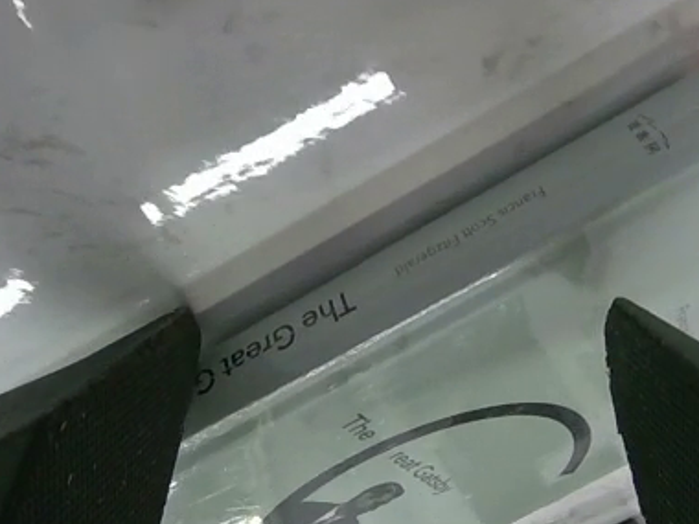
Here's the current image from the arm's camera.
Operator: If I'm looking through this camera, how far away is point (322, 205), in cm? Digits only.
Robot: 13.8
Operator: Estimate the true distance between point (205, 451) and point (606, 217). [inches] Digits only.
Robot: 3.7
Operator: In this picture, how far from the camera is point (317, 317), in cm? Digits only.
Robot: 14.8
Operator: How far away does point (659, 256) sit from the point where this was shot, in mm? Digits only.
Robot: 147
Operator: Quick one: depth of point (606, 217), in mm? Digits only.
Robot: 132
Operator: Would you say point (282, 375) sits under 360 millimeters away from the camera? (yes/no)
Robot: Yes
